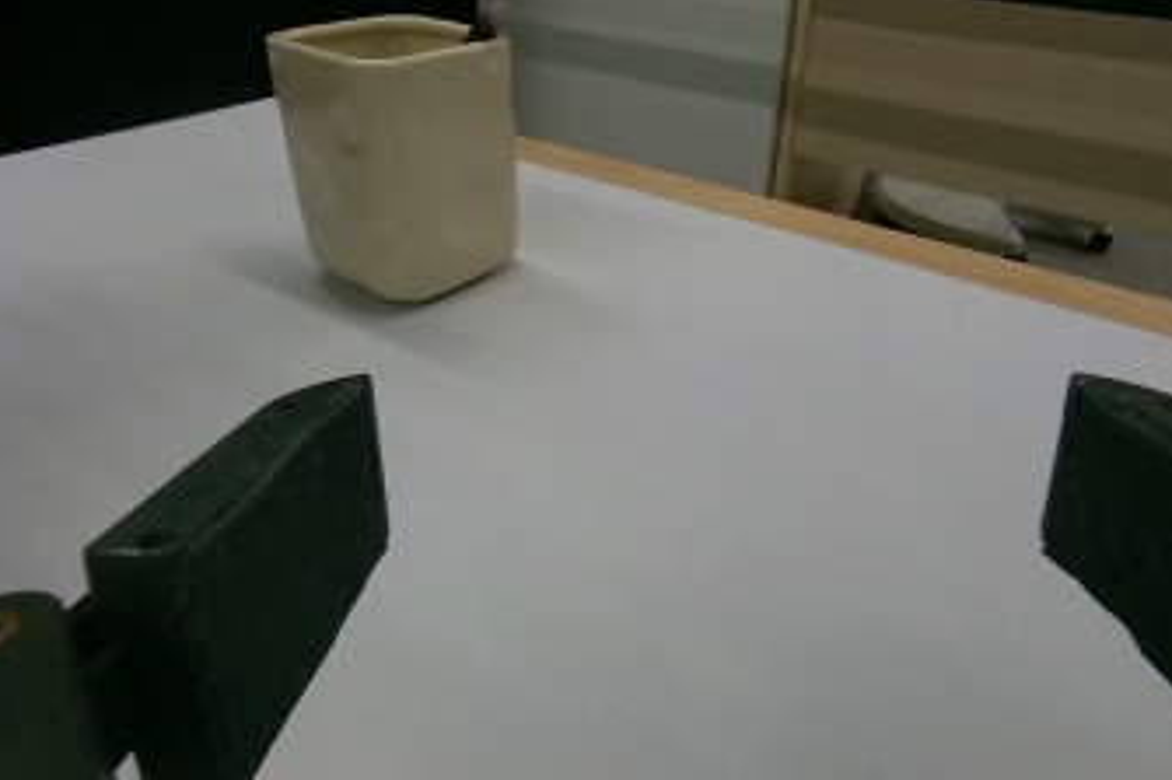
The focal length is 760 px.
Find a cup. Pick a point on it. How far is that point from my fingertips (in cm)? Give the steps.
Where the fingertips would meet: pixel (709, 404), depth: about 11.2 cm
Cup: pixel (390, 89), depth: about 28.8 cm
Forward = object depth - fingertip depth = 28.8 - 11.2 = 17.6 cm
Right of the fingertips: about -10.7 cm
Down from the fingertips: about -10.9 cm
Distance = sqrt(forward^2 + right^2 + down^2) = sqrt(17.6^2 + (-10.7)^2 + (-10.9)^2) = 23.3 cm
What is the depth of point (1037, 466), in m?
0.269
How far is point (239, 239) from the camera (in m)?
0.398
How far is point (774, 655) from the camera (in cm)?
19.8
